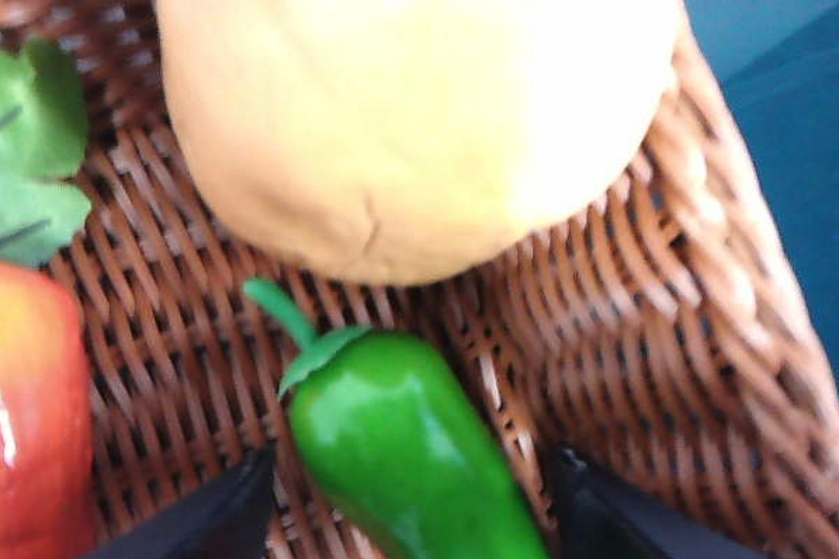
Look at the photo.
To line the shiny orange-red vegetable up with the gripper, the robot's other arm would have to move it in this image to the right.
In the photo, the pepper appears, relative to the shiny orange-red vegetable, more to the right.
